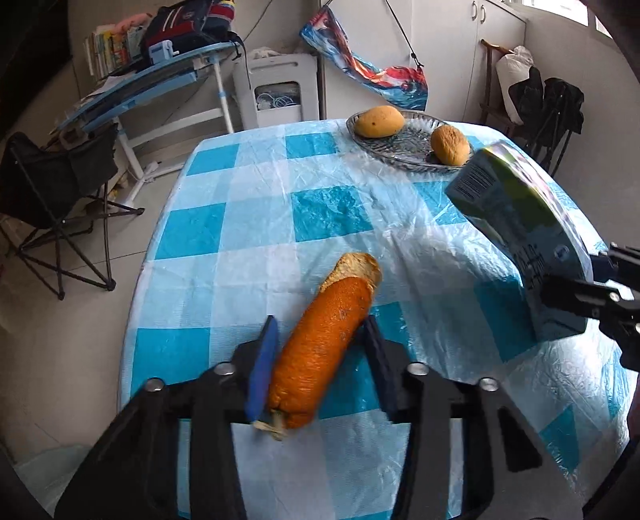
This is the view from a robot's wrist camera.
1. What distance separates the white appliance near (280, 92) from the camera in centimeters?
Looks like 88.0 centimeters.
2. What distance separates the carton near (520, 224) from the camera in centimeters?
Looks like 9.3 centimeters.
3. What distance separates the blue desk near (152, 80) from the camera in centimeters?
Looks like 55.3 centimeters.
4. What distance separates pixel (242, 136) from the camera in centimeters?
Looks like 27.0 centimeters.
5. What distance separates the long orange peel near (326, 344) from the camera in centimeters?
Looks like 10.3 centimeters.
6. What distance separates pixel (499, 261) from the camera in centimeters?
Looks like 14.6 centimeters.
